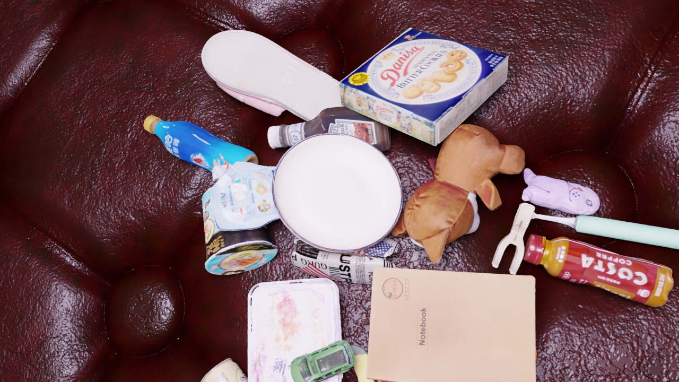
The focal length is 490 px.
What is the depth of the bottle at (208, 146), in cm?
82.8
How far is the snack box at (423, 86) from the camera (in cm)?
72.5
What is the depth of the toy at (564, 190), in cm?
69.4
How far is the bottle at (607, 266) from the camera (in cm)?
65.7
